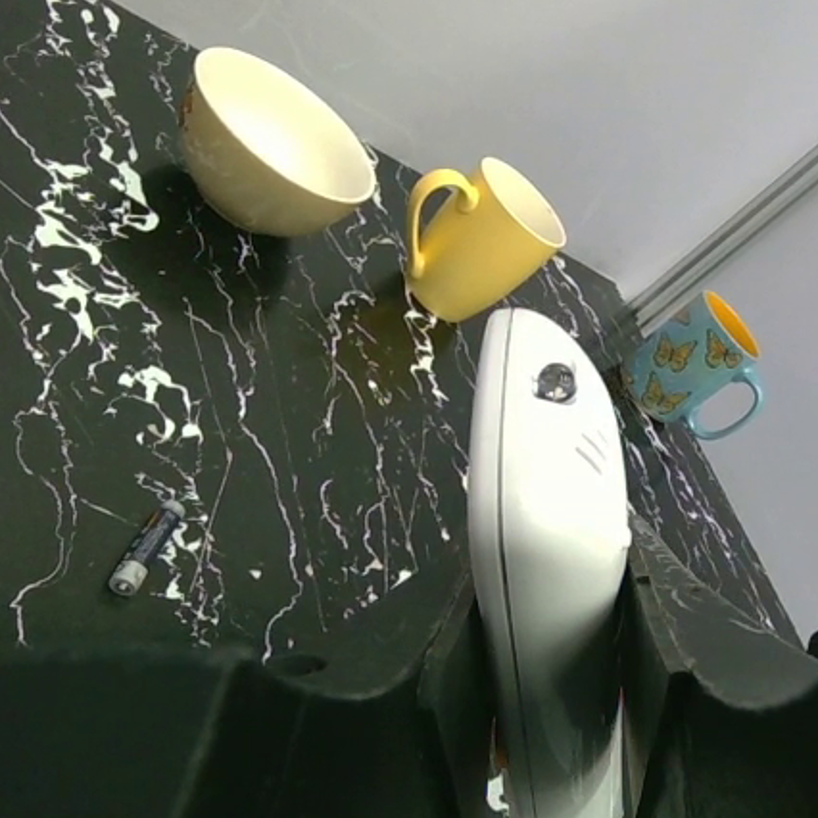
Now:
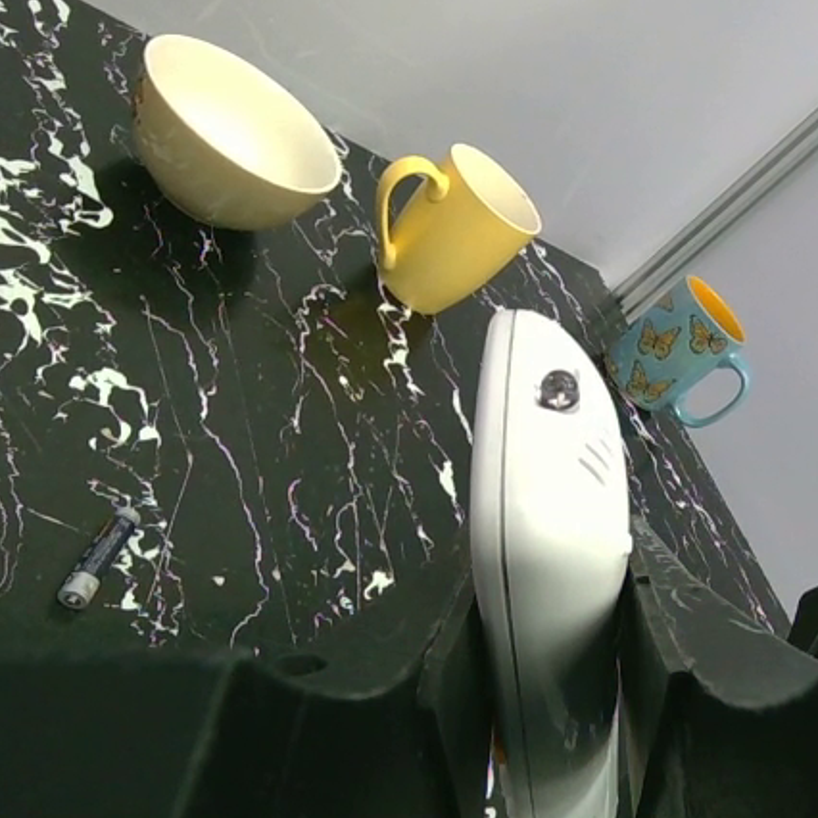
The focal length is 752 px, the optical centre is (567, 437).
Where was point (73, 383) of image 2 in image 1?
[122, 380]
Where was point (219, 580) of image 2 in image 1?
[256, 574]
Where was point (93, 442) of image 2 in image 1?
[140, 437]
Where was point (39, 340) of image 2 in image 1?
[91, 338]
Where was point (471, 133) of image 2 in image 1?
[499, 148]
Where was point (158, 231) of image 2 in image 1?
[200, 235]
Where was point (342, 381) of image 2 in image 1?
[371, 385]
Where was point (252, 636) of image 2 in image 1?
[286, 629]
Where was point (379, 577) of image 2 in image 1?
[405, 575]
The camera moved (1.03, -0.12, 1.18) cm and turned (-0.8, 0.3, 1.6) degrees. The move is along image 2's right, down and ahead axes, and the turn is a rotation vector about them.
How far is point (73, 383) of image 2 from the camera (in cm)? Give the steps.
Same point in image 1: (122, 380)
Lens distortion: small
Without the rotation = (122, 380) rotated by (0.8, -0.3, -1.6) degrees = (115, 382)
Shift in x = 115 − 73 = 42 px
Pixels from centre = 115 − 567 = -452 px
Depth = (focal length × move right − pixels from centre × move ahead) / shift = (752 × 1.03 − (-452) × 1.18) / 42 = (774.56 − (-533.36)) / 42 = 1307.92 / 42 = 31.1 cm
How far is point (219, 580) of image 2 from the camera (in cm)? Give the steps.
Same point in image 1: (256, 574)
Lens distortion: small
Without the rotation = (256, 574) rotated by (0.8, -0.3, -1.6) degrees = (256, 572)
Shift in x = 256 − 219 = 37 px
Pixels from centre = 256 − 567 = -311 px
Depth = (focal length × move right − pixels from centre × move ahead) / shift = (752 × 1.03 − (-311) × 1.18) / 37 = (774.56 − (-366.98)) / 37 = 1141.54 / 37 = 30.9 cm
